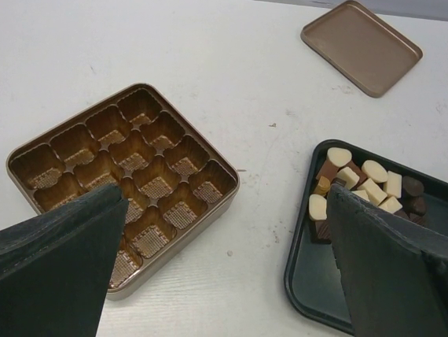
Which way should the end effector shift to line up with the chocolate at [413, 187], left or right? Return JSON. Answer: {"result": "right"}
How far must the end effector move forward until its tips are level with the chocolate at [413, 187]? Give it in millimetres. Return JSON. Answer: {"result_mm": 183}
